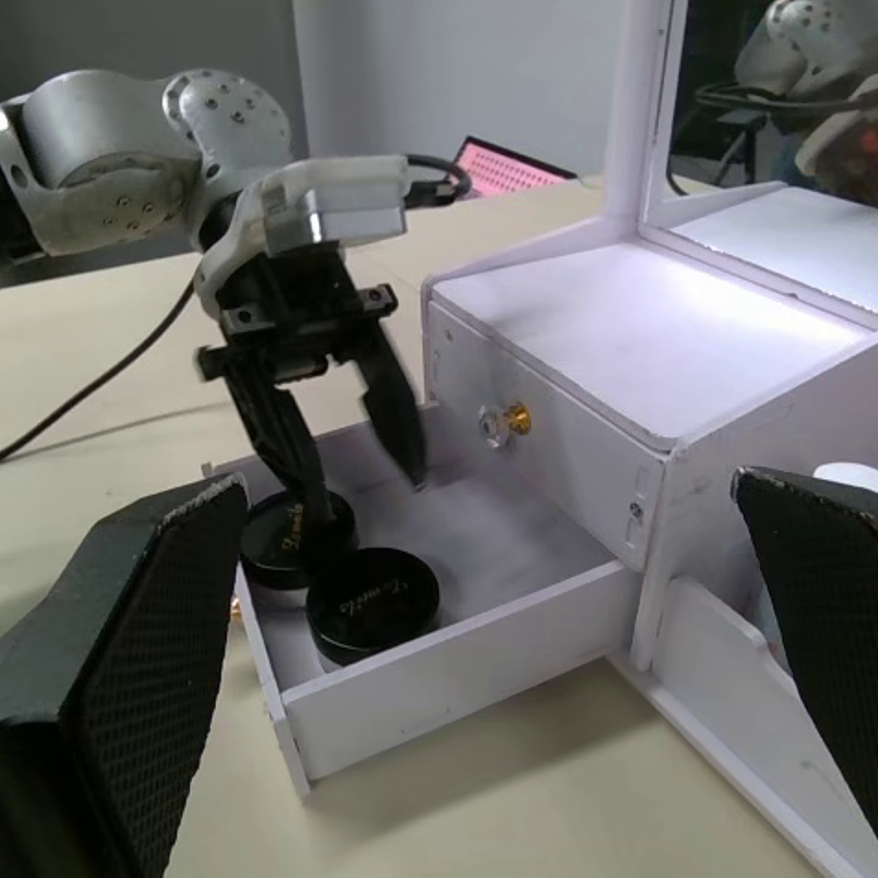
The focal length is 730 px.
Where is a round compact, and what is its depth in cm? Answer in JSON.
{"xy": [373, 600], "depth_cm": 28.2}
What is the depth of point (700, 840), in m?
0.24
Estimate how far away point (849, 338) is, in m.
0.28
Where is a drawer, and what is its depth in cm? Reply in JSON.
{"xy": [602, 476], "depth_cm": 26.1}
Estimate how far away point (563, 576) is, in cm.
32.1
